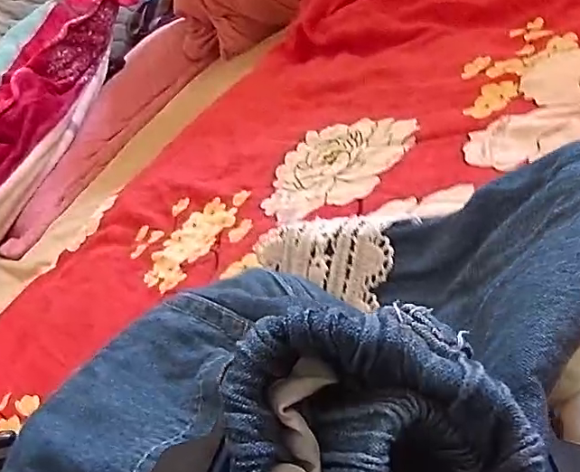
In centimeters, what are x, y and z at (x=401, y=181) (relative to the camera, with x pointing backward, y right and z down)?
(-30.0, 6.1, -3.0)

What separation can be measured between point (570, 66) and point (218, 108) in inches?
14.88

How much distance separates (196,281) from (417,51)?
0.265 metres

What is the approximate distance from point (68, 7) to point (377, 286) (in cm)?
95.5

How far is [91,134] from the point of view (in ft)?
2.869

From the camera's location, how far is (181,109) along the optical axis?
32.54 inches

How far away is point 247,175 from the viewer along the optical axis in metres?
0.422

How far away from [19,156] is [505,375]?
83.4 centimetres

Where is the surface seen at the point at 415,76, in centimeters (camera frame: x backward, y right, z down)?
(-40.9, 9.4, -12.4)

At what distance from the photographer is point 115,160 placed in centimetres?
82.8

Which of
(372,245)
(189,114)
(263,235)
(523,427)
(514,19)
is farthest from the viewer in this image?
(189,114)

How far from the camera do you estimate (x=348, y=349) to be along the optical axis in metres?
0.086

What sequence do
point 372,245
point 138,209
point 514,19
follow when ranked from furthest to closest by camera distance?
point 138,209 > point 514,19 > point 372,245

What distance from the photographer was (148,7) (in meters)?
1.185

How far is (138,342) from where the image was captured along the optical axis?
0.178 meters

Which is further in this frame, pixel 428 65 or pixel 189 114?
pixel 189 114

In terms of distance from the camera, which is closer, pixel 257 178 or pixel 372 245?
pixel 372 245

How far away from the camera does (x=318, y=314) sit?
89 mm

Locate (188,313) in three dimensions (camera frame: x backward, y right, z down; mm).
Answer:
(-175, -33, 24)

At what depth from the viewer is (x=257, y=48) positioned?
2.777 feet

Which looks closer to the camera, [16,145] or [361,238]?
[361,238]

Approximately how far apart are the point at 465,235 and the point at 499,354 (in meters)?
0.058

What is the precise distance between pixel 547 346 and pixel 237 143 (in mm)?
406
